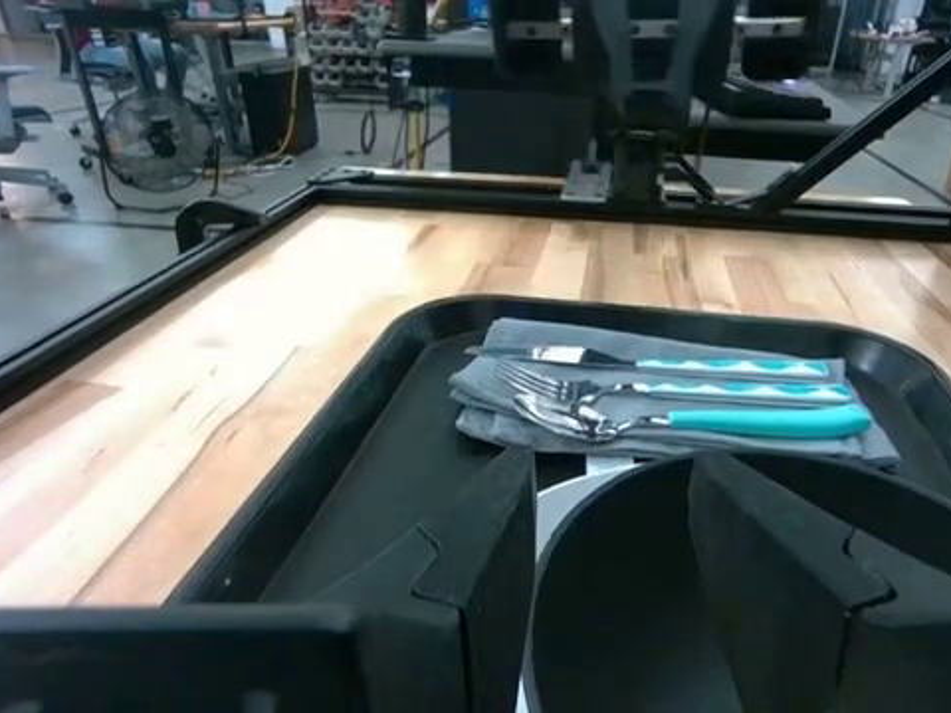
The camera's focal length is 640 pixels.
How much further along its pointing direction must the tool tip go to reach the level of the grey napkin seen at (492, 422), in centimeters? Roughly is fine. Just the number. 23
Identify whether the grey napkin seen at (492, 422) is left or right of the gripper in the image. left
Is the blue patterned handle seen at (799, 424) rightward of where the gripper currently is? Yep
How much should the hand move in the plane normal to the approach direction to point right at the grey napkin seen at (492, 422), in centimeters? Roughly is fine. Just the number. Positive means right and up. [-5, -10]
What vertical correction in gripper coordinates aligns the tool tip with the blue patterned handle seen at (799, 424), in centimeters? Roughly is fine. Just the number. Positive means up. -10
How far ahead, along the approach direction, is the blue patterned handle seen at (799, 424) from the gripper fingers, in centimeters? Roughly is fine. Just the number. 22
